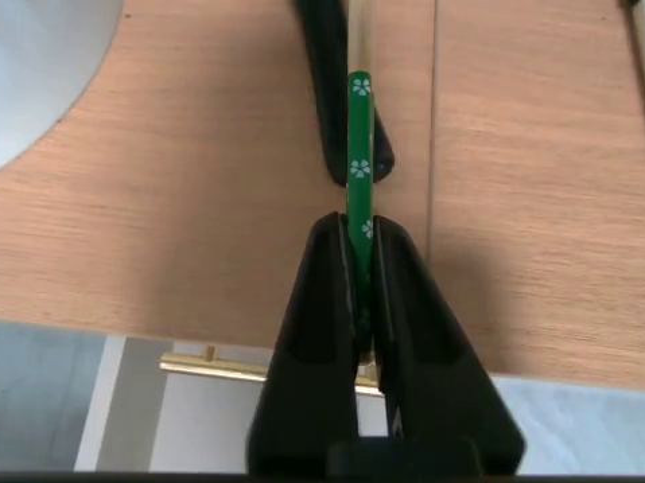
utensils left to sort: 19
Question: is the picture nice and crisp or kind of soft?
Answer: it's a bit soft, without much fine detail.

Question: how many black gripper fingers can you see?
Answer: two fingers

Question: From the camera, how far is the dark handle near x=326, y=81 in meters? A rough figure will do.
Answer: About 0.15 metres.

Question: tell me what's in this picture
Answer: a black gripper holds a thin green stick with a white flower pattern over a wooden tabletop, with a dark handle beneath it, part of a pale round dish at the upper left and a gold drawer pull below.

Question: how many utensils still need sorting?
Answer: there are 19 utensils left to sort.

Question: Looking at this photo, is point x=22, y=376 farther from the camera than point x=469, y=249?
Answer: Yes.

